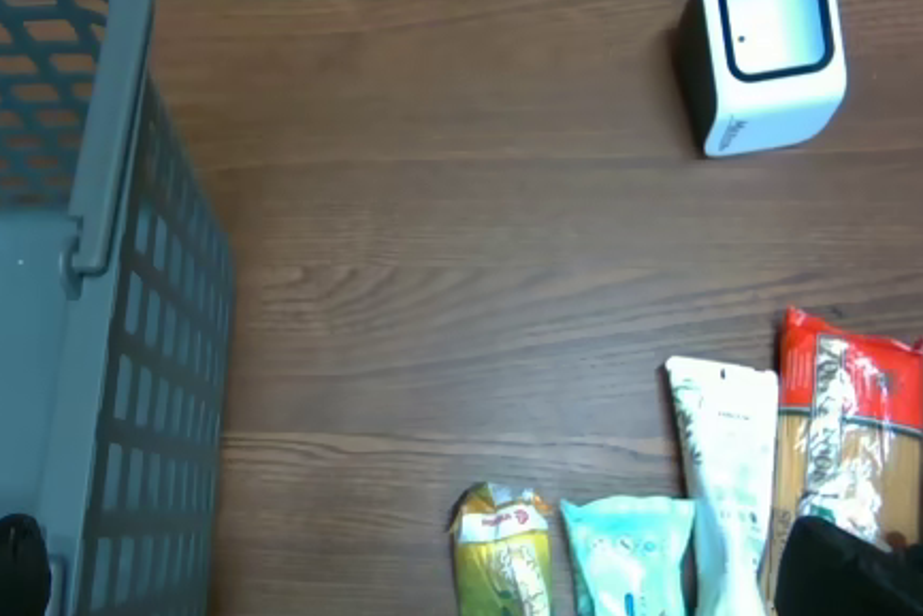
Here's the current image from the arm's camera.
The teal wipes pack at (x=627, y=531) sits 37.5 centimeters from the gripper's fingertips.
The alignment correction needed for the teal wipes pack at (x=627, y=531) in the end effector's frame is 14.0 centimeters to the right and 23.9 centimeters down.
